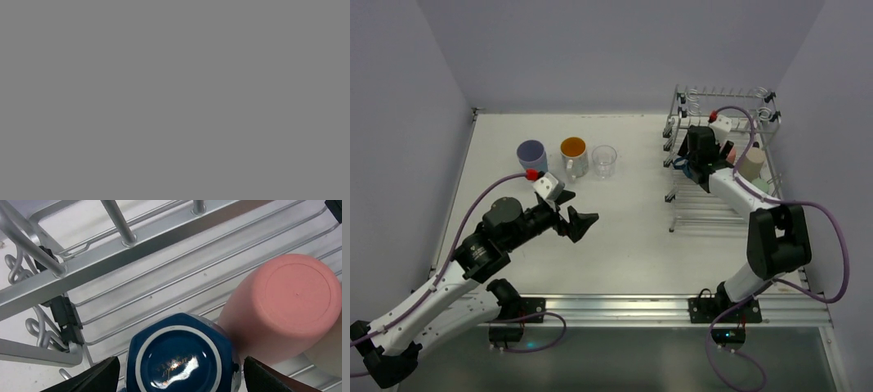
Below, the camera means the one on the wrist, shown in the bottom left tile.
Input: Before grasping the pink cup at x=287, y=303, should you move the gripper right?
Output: yes
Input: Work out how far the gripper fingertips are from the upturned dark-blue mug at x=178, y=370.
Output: About 24 millimeters straight-line.
